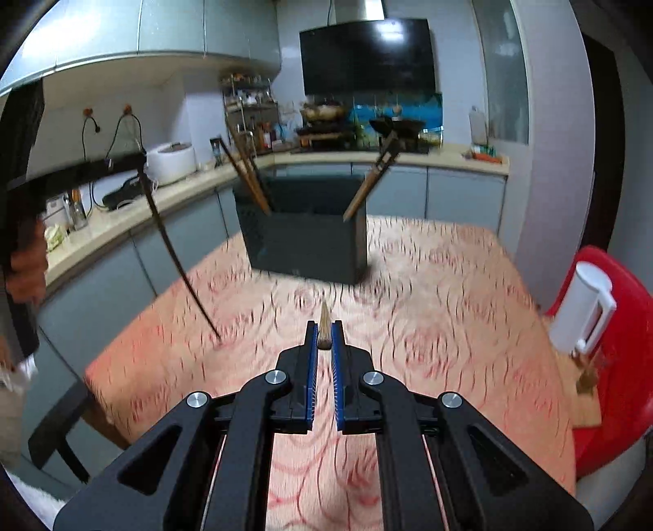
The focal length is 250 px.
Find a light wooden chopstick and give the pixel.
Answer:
(325, 325)

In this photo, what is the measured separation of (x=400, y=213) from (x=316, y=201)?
88.4 cm

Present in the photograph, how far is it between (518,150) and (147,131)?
189.1 centimetres

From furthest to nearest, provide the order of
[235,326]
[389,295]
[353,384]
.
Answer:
[389,295], [235,326], [353,384]

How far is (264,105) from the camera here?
4.627ft

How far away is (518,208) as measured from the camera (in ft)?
2.42

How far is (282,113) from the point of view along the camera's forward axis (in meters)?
1.61

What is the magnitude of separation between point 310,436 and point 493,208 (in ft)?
3.88

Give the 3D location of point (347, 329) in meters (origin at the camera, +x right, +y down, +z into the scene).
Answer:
(0.029, 0.079, 0.316)

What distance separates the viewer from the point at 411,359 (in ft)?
0.87

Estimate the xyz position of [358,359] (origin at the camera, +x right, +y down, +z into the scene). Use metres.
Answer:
(0.012, 0.032, 0.083)

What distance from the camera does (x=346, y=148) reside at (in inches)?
50.29

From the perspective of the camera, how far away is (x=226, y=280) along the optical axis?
1.453ft

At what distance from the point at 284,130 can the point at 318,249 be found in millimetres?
1552

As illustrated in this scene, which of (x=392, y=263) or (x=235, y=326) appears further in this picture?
(x=392, y=263)

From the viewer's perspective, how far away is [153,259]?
0.72m

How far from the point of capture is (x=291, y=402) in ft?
0.21

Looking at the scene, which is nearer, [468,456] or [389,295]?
[468,456]
